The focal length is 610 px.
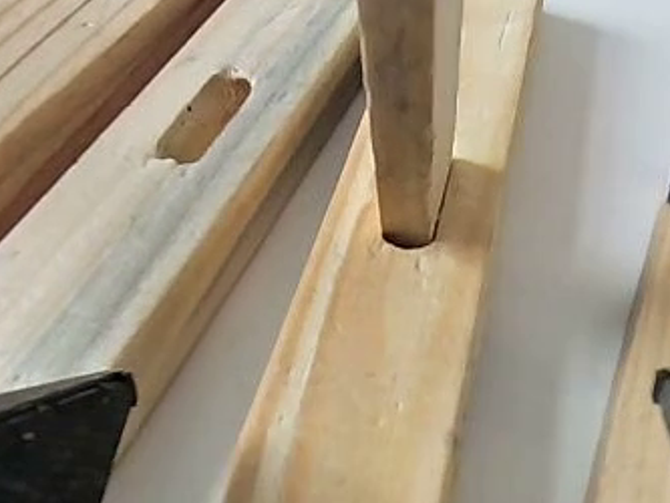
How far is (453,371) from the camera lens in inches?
3.91

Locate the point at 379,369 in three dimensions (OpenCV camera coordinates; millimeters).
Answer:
(7, 19, 100)

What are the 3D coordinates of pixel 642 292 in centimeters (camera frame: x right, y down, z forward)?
(6.4, 0.8, 12.0)

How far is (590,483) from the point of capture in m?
0.10

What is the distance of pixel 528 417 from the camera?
0.12 meters

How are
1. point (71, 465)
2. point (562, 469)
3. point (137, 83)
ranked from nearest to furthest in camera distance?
point (71, 465) < point (562, 469) < point (137, 83)

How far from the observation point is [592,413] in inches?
4.71

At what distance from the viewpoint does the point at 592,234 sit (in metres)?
0.15

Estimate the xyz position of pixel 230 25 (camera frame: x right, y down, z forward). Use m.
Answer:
(-0.023, -0.052, 0.159)

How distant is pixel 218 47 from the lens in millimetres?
154

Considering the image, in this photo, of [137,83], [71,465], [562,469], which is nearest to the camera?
[71,465]

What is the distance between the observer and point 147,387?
113 millimetres

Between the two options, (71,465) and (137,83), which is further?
(137,83)

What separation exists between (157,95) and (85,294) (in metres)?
0.05

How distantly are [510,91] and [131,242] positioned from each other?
0.09 meters

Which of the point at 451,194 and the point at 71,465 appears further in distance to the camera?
the point at 451,194

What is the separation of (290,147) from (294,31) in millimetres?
33

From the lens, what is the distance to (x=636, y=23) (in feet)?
0.66

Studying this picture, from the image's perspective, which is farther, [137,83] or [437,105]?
[137,83]

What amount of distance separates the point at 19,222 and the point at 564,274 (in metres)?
0.11

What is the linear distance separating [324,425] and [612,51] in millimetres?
160

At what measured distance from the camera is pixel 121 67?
0.15 meters
